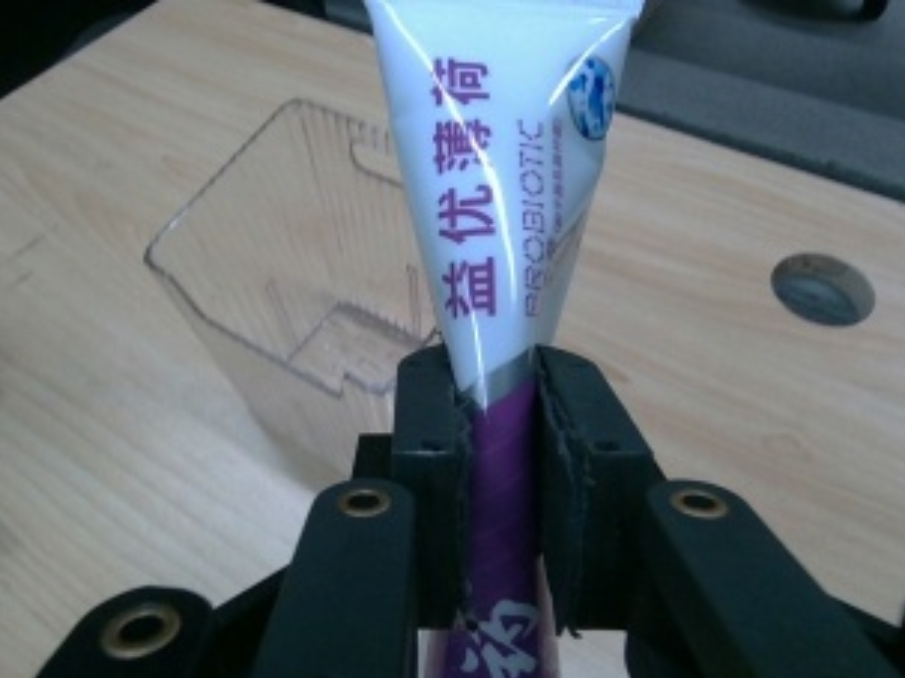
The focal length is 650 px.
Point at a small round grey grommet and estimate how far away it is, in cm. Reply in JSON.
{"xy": [822, 285], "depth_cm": 33.7}
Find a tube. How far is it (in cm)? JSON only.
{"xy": [497, 165], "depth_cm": 9.1}
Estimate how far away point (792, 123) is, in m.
1.338
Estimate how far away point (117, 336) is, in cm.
34.0
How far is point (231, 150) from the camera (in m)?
0.425
